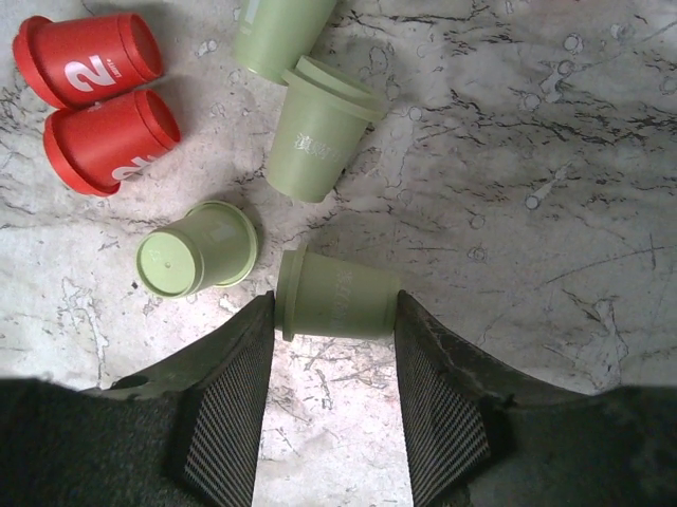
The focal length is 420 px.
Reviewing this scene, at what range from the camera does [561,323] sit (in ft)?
0.511

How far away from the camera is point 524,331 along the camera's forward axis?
0.523 ft

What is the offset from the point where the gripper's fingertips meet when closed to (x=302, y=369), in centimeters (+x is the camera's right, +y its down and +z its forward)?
(-1.1, 3.2, 3.3)

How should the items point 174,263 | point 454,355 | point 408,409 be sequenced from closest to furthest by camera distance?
point 454,355, point 408,409, point 174,263

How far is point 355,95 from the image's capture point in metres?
0.130

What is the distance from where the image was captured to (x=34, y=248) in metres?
0.203

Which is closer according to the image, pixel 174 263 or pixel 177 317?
pixel 174 263

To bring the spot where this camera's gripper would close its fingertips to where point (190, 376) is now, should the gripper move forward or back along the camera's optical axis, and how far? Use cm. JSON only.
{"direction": "back", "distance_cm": 7.2}

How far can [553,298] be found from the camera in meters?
0.155

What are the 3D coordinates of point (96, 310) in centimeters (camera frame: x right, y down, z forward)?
(-11.9, 2.6, 20.1)

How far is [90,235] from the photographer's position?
0.195 meters

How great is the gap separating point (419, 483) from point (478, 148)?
11.3cm

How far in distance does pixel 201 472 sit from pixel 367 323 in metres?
0.084

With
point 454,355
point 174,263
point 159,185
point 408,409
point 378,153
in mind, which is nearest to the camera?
point 454,355

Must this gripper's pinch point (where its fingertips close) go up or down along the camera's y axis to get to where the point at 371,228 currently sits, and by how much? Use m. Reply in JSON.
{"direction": "up", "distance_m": 0.029}

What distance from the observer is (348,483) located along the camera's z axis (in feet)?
0.610

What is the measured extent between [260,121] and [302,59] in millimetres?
42

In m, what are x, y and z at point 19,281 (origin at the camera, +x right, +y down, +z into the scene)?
(-0.163, 0.013, 0.208)

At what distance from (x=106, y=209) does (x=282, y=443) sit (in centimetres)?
13.5

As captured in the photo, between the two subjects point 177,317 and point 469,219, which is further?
point 177,317

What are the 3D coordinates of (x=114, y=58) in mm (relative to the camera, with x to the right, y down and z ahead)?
(-84, -73, 152)

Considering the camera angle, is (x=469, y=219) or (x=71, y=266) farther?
(x=71, y=266)

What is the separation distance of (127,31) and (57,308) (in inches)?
5.43

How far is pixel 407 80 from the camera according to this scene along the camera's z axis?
15.4 cm

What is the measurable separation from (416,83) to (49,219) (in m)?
0.181

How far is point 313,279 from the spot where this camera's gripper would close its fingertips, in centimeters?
1.3

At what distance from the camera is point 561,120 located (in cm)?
14.5
